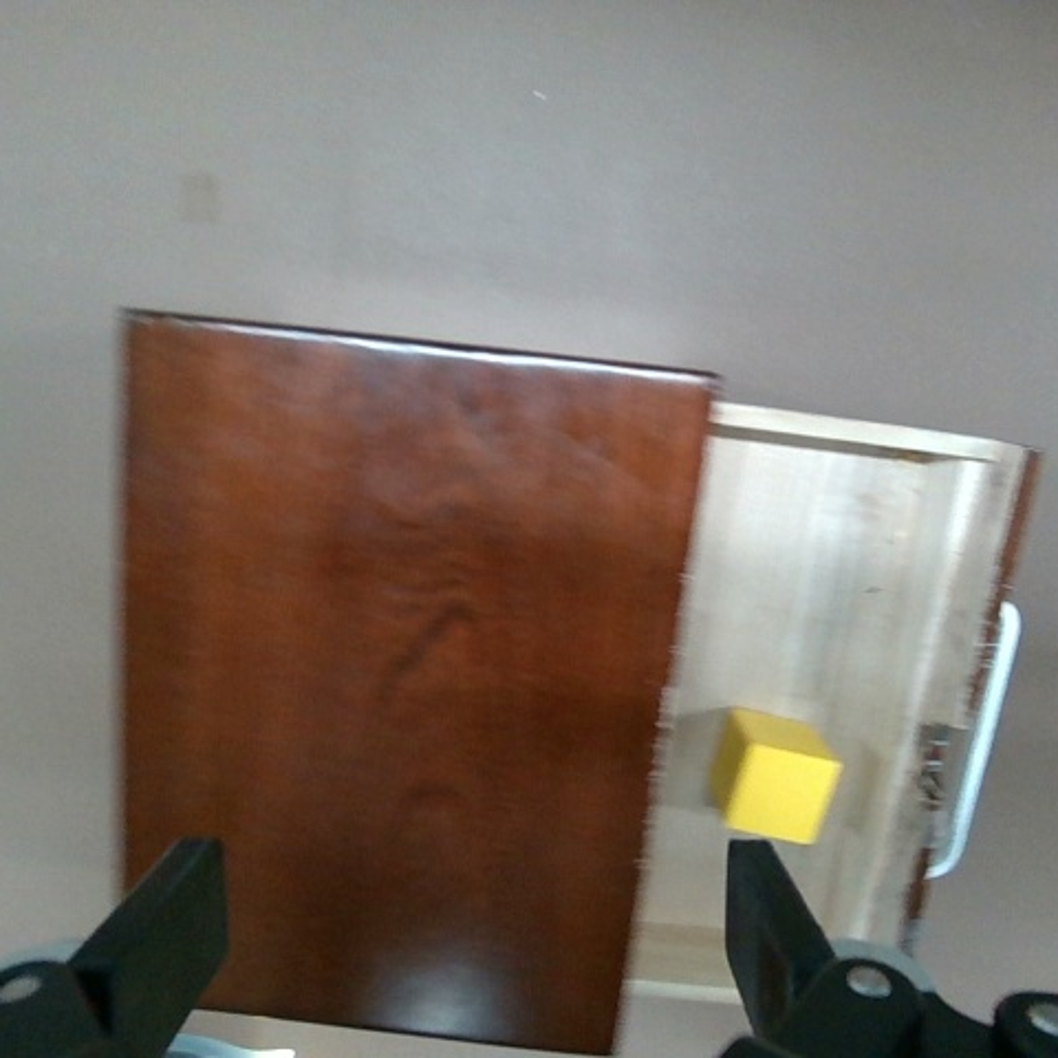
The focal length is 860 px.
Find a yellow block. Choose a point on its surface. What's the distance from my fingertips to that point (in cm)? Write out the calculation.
Where the fingertips would meet: at (477, 861), depth ~ 16.4 cm
Yellow block: at (776, 770), depth ~ 43.3 cm
Ahead = object depth - fingertip depth = 43.3 - 16.4 = 26.9 cm
Right of the fingertips ~ 13.5 cm
Down from the fingertips ~ 5.5 cm
Distance = sqrt(ahead**2 + right**2 + down**2) = sqrt(26.9**2 + 13.5**2 + 5.5**2) = 30.6 cm
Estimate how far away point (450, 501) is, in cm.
37.3
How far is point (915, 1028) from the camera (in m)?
0.097
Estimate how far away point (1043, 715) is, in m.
0.595
